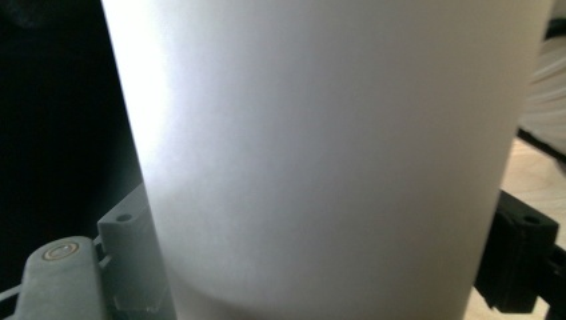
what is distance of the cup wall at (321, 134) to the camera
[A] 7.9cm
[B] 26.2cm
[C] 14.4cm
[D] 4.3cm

[D]

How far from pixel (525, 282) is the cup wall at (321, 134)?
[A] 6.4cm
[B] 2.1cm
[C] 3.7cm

[A]

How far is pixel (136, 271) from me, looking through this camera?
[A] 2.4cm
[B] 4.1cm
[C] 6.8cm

[C]

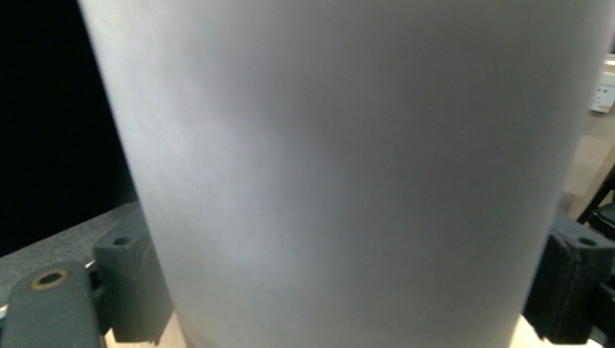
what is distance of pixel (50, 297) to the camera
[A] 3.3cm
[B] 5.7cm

[B]

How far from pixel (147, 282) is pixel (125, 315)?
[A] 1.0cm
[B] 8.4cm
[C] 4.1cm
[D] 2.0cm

[A]

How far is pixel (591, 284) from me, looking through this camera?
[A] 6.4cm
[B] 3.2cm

[A]

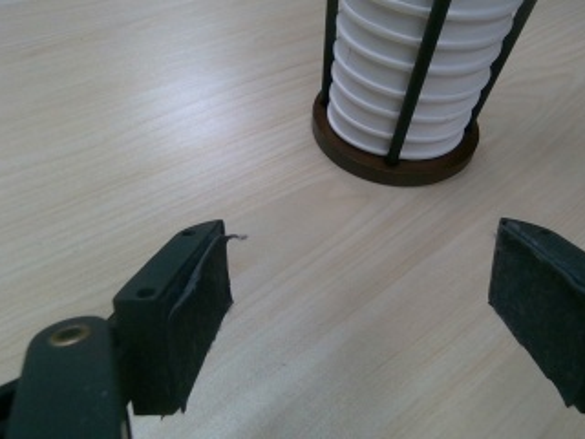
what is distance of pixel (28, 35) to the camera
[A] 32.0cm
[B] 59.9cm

[A]

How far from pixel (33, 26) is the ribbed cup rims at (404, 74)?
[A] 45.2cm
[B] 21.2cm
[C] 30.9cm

[C]

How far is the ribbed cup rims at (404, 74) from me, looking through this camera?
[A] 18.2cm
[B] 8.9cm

[A]

